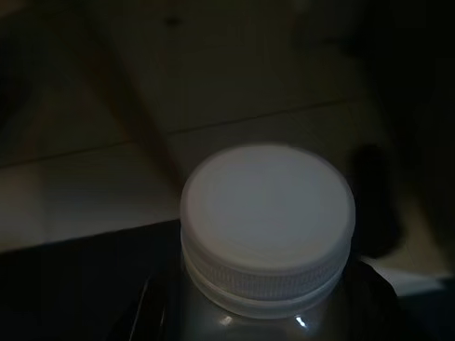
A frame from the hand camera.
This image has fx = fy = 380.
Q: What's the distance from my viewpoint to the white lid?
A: 0.076 m.
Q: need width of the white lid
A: 0.034 m.
